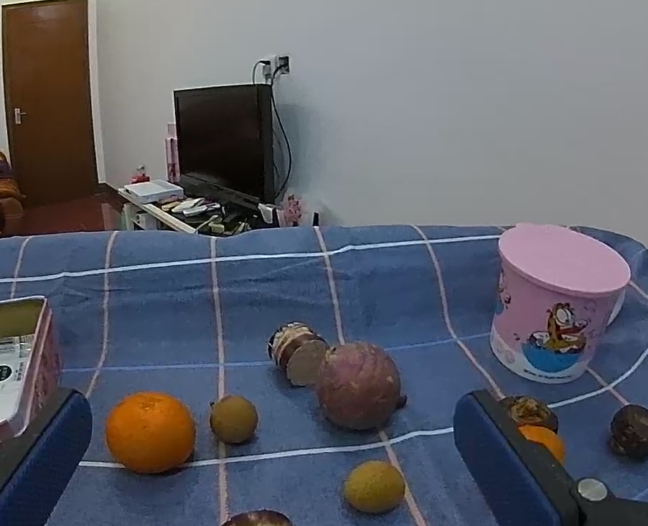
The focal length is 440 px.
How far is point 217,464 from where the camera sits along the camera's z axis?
20.8 centimetres

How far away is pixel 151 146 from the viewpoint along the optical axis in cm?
279.1

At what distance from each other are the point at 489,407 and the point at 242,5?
200.0cm

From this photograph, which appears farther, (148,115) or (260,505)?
(148,115)

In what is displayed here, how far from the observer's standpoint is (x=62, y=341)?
293mm

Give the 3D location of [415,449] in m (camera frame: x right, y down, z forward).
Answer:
(0.052, 0.101, 0.224)

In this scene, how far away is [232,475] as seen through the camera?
0.202 m

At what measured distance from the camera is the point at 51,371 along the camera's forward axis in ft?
0.783

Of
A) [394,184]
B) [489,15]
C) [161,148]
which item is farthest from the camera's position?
[161,148]

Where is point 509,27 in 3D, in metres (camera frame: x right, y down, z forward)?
(0.470, -0.569, 0.904)

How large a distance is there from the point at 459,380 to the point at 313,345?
105 mm

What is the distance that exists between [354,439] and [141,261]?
0.714ft

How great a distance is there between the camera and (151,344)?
30.7cm

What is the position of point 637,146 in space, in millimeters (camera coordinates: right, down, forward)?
(678, -245, 743)

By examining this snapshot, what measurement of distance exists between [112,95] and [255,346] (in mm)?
3816

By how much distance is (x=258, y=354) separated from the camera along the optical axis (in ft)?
1.013

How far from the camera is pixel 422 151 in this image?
1.211m

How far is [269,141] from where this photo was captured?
1.538m

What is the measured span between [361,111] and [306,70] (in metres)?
0.314

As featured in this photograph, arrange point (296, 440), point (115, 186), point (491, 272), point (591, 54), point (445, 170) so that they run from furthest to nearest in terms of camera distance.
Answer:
point (115, 186)
point (445, 170)
point (591, 54)
point (491, 272)
point (296, 440)

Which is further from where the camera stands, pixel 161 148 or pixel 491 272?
pixel 161 148

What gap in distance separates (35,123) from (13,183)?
102.1 centimetres

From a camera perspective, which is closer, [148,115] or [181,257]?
[181,257]
